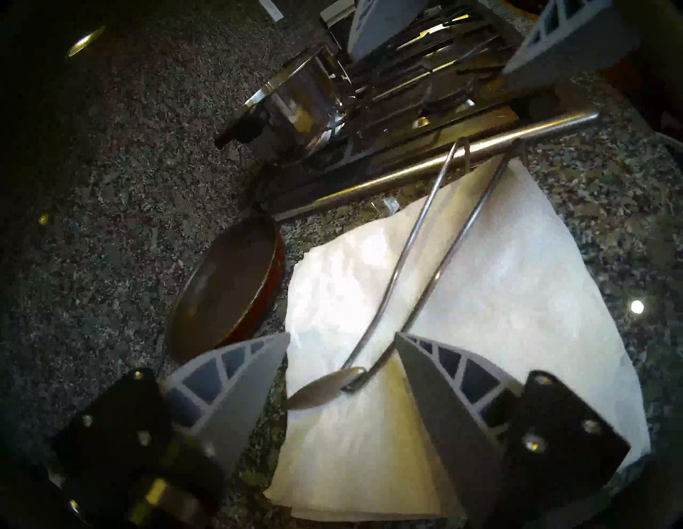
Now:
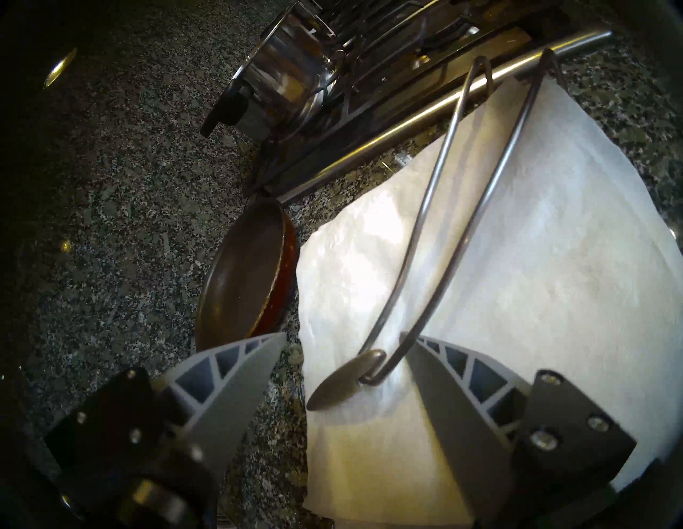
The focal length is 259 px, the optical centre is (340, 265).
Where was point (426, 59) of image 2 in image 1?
[425, 121]
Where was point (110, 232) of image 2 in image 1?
[103, 215]
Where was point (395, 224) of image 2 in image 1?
[377, 255]
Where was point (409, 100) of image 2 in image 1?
[403, 156]
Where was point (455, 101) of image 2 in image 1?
[441, 164]
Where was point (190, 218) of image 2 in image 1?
[182, 219]
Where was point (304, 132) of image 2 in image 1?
[306, 163]
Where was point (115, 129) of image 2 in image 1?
[130, 118]
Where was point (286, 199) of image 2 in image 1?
[280, 219]
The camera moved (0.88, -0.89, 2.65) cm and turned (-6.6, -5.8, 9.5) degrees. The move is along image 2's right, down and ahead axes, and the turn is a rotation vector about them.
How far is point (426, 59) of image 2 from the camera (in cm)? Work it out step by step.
Same point in image 1: (425, 121)
Lens distortion: too large to triangulate
Estimated depth ≈ 23.5 cm
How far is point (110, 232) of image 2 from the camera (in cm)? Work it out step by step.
Same point in image 1: (103, 215)
Lens distortion: too large to triangulate
Estimated depth ≈ 32.5 cm
